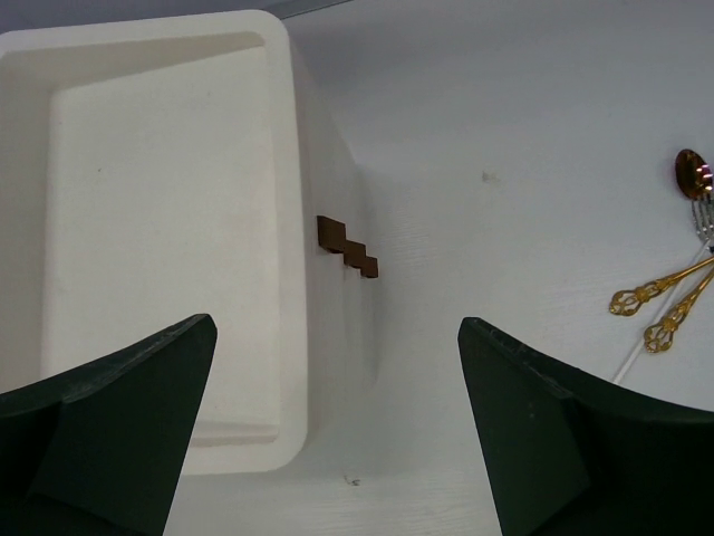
From the jaws, how far left or right is the silver fork at pixel 661,334?
1) right by 30.6 centimeters 2) left by 30.6 centimeters
-> 1) right by 30.6 centimeters
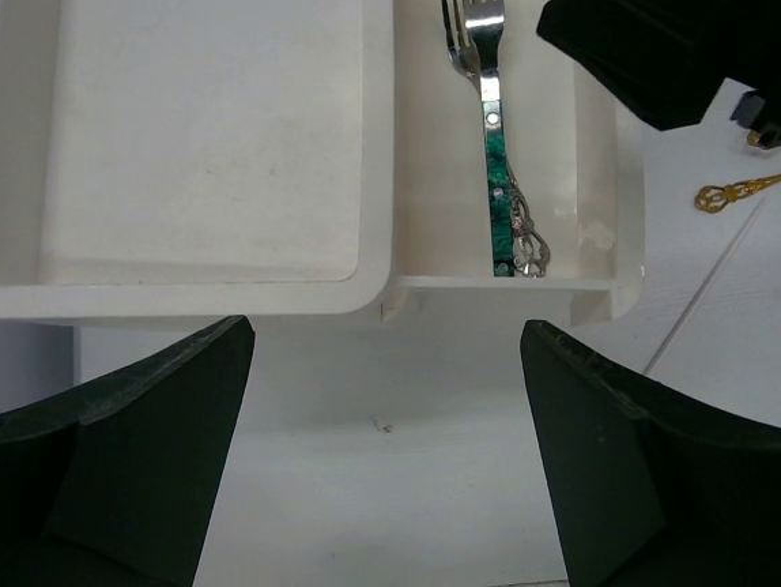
From the jaws, how far left or right is the silver fork at pixel 482,4?
1) right by 5.3 centimeters 2) left by 5.3 centimeters
-> 1) right by 5.3 centimeters
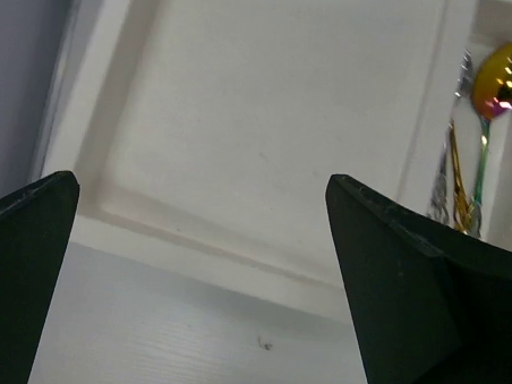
From the jaws, how far left or right is the gold spoon at pixel 500,78?
1) left by 25.5 centimeters 2) right by 25.5 centimeters
-> 2) right by 25.5 centimeters
